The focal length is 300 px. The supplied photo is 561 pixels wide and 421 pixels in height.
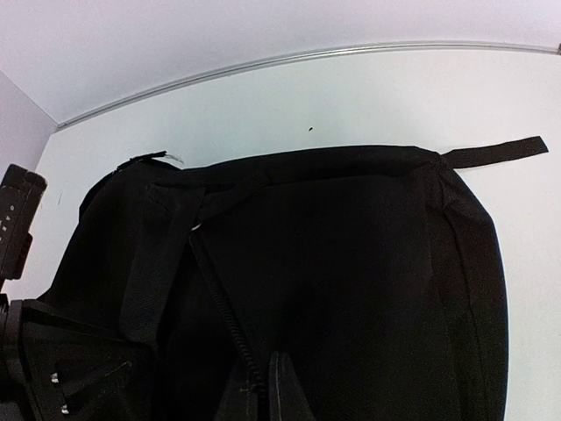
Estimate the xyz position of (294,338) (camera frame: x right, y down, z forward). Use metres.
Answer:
(0.014, 0.085, 0.188)

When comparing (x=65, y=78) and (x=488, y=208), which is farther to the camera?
(x=65, y=78)

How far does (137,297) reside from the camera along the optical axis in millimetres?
212

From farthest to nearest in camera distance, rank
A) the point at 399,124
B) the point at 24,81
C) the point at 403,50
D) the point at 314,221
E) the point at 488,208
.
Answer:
the point at 24,81 > the point at 403,50 > the point at 399,124 > the point at 488,208 > the point at 314,221

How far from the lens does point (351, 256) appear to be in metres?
0.214

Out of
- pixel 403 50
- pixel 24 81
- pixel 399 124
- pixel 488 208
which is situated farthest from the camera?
pixel 24 81

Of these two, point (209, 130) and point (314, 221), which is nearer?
point (314, 221)

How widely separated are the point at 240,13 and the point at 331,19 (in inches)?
5.47

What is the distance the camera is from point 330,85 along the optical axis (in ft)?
1.269

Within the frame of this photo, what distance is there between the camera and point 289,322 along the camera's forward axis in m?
0.195

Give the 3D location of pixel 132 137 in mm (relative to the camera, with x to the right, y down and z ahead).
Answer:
(-235, -122, 455)

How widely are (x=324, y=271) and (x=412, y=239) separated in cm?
7.4

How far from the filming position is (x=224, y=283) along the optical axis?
0.210 m

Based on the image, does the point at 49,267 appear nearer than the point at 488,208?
No

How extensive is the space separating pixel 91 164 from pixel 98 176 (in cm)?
4.4

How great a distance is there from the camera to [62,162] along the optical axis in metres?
0.496

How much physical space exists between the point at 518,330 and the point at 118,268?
1.237 ft

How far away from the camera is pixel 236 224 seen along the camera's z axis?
0.759 ft

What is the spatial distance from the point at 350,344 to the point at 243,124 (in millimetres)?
307

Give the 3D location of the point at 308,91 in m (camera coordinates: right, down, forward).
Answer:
(0.048, -0.164, 0.392)

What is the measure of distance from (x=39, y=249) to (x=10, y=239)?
432 mm

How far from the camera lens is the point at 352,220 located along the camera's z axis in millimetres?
224

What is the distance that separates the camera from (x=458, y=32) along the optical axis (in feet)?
1.234
